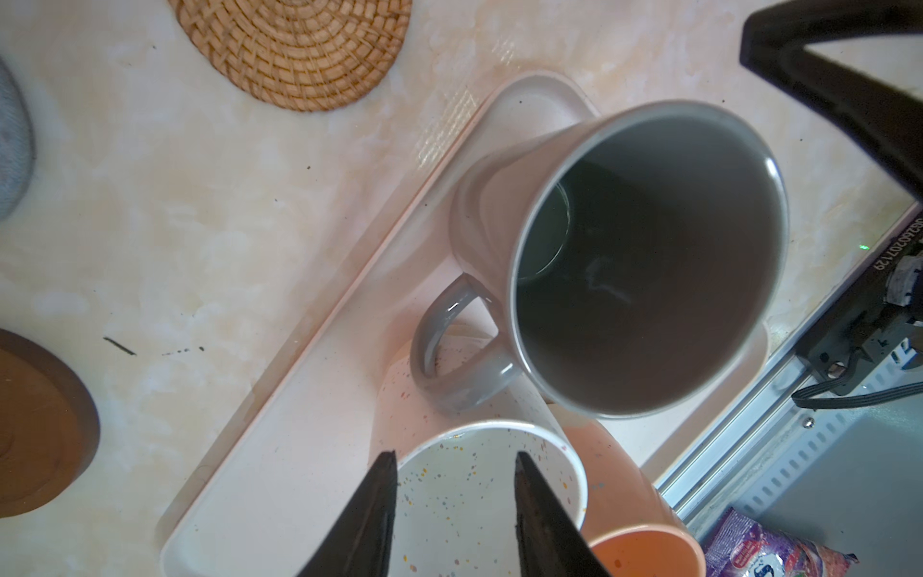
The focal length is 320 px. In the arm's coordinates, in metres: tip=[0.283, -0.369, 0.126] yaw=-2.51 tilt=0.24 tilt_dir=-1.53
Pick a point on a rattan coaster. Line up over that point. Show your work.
Rattan coaster: at (303, 53)
Where the gripper would land: (444, 427)
Offset right in the picture ≈ -0.055 m
Offset up in the picture ≈ 0.132 m
Picture right, in the arm's axes = (cos(yaw), sin(yaw)) = (cos(-2.51), sin(-2.51)) = (-0.807, -0.590)
Picture up, in the arm's axes = (-sin(yaw), cos(yaw)) = (0.590, -0.807)
Move = offset right * picture right + offset up * picture up = -0.055 * (-0.807, -0.590) + 0.132 * (0.590, -0.807) = (0.122, -0.074) m
Target = tip + move = (0.283, -0.369) + (0.122, -0.074) = (0.405, -0.443) m
Length of the move = sqrt(0.122^2 + (-0.074)^2) = 0.143 m
Lined up to begin with (within 0.02 m)? 0.143 >= 0.02, so no
